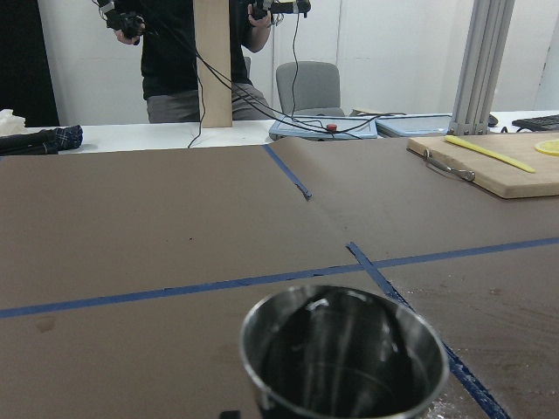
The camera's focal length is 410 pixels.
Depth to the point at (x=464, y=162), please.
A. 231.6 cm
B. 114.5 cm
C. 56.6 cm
C
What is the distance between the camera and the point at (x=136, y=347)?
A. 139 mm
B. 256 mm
B
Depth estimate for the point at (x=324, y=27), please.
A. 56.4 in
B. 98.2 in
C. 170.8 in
B
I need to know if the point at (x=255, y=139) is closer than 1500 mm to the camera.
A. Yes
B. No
A
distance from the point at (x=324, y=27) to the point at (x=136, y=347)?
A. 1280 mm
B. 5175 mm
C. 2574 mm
C
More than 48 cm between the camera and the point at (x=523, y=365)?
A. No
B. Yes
A
